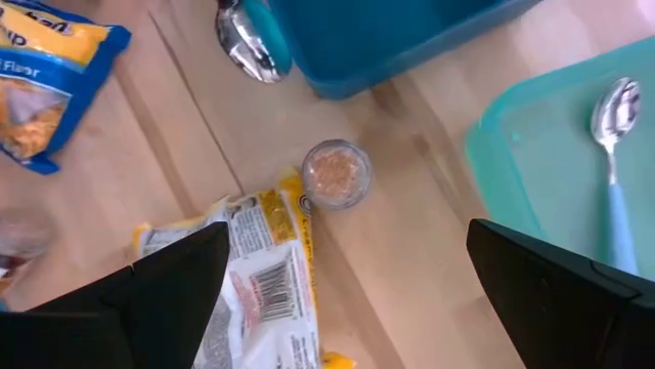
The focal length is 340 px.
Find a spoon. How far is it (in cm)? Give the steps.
Location: (249, 34)
Endpoints: (225, 51), (277, 27)
Apparent span = sqrt((277 - 225)^2 + (51 - 27)^2) = 57 px
Actual span: about 4.1 cm
Depth = focal length * actual span / apparent span = 340 * 4.1 / 57 = 24.5 cm
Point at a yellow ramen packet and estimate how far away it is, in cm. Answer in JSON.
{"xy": [269, 275], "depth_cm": 18.6}
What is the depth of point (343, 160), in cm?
17.6
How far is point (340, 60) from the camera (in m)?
0.235
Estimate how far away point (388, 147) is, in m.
0.234
